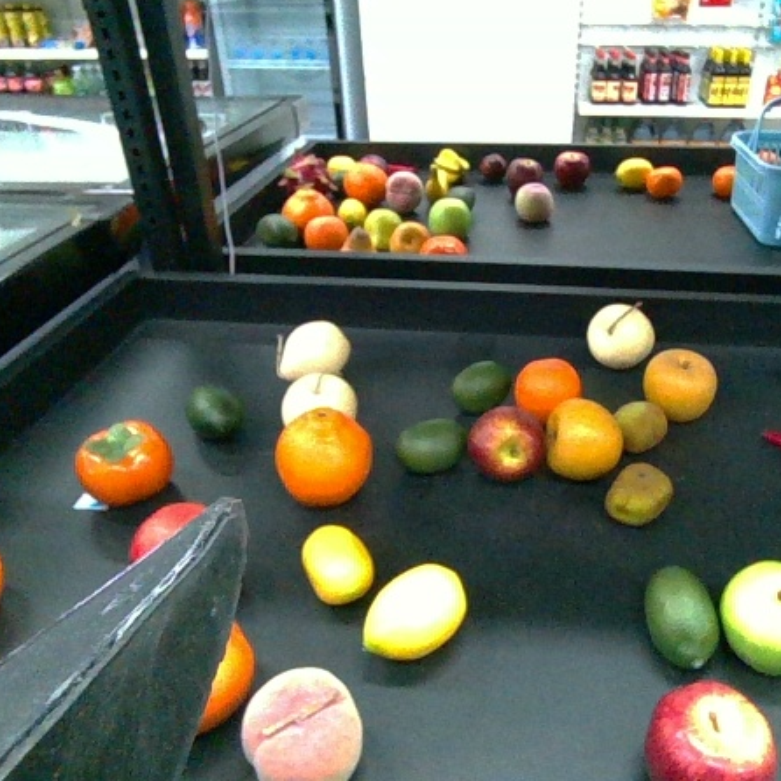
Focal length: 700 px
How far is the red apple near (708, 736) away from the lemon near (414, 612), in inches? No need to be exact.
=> 9 in
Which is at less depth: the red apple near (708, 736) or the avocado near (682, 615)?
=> The red apple
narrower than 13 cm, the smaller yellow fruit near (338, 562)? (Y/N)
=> Y
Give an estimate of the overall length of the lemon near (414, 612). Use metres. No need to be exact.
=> 0.09 m
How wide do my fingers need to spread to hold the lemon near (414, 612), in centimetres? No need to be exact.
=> 7 cm
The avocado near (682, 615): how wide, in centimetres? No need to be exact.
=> 6 cm
